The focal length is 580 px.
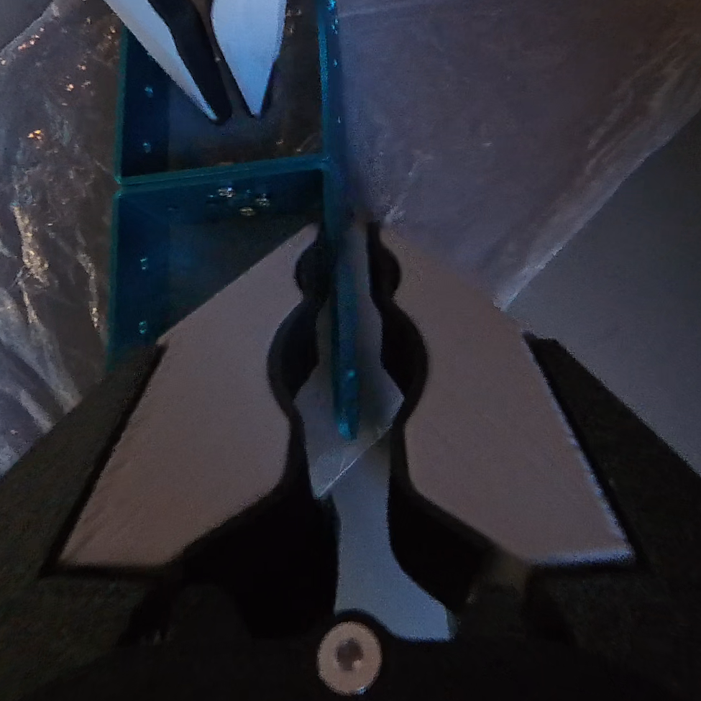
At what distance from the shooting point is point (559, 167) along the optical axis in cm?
14.7

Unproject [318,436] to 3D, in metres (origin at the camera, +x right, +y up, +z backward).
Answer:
(-0.007, -0.020, -0.153)

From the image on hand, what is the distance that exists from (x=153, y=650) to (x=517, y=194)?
0.431ft

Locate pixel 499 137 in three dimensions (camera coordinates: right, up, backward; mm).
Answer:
(41, 60, -151)

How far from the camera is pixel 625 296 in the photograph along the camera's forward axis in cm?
14.2

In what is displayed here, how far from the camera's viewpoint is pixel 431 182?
6.03 inches

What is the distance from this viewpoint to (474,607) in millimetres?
63

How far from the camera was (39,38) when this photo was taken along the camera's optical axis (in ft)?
0.596

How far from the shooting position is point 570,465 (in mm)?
76

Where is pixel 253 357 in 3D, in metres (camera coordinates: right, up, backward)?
(-0.015, 0.000, -0.092)

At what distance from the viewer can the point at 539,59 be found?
0.150 m

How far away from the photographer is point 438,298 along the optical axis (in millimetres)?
104

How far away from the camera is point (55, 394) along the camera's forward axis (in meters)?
0.168
